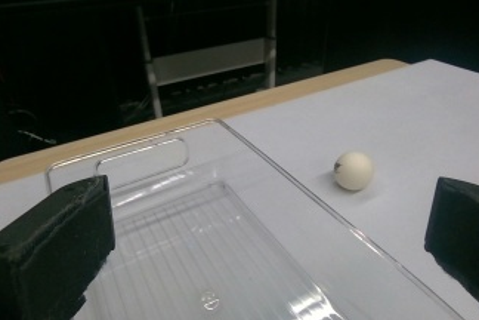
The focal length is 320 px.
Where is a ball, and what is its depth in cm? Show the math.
Location: (355, 169)
Edges: (333, 171), (373, 171)
Apparent size = 373 − 333 = 40 px
Actual size ≈ 4.0 cm
Distance = focal length × actual size ÷ apparent size = 320 × 4.0 ÷ 40 = 32.0 cm
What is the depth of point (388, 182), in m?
0.358
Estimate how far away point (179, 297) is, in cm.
25.3
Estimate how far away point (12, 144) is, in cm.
117.5
